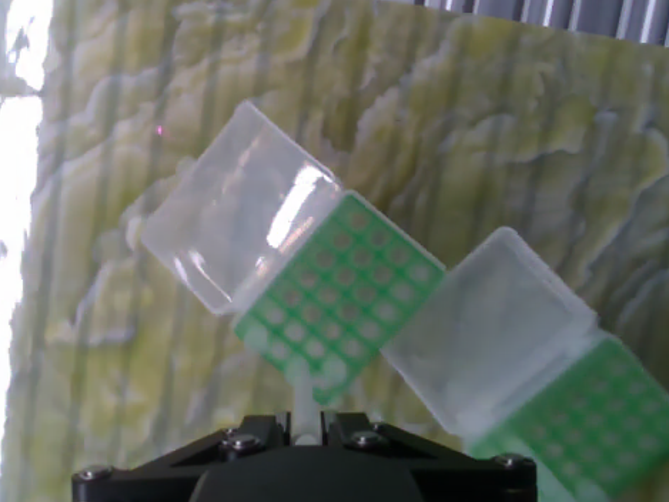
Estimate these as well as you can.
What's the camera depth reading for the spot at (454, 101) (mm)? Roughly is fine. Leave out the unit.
532

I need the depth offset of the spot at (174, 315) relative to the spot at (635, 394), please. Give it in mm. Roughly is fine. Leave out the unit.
131

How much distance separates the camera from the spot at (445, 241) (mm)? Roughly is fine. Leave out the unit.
549

